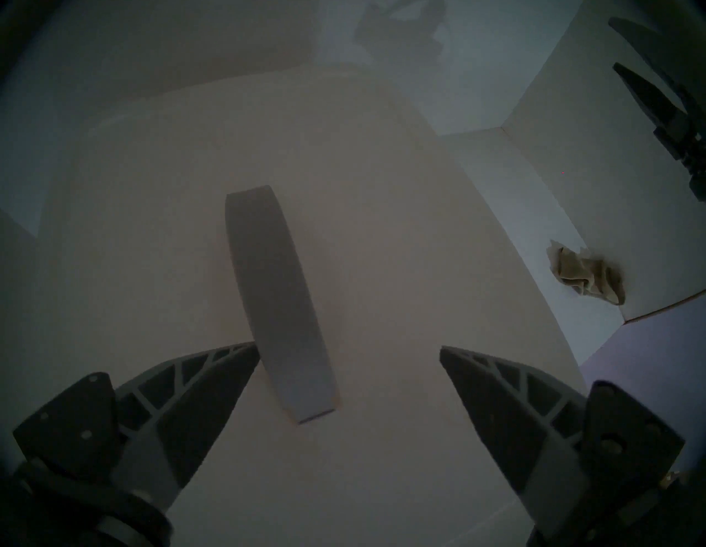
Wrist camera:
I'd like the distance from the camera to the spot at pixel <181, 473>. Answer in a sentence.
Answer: The depth is 6.1cm.
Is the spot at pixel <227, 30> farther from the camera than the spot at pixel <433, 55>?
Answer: No
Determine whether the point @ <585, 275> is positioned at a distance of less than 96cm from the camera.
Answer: Yes
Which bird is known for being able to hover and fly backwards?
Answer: The hummingbird
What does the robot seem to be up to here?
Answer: It seems to be reaching towards a long grey object, perhaps to pick it up.
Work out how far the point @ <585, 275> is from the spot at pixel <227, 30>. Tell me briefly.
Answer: Roughly 63.6cm in a straight line.
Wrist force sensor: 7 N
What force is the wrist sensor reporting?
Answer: The wrist sensor is reporting 7 N.
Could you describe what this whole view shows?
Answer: A dim view looks down on a pale surface with a long grey object lying on it, between two dark gripper fingers. Off to the right, a crumpled brown item lies near a pale wall or panel, and another dark pointed gripper-like part pokes in at the upper right.
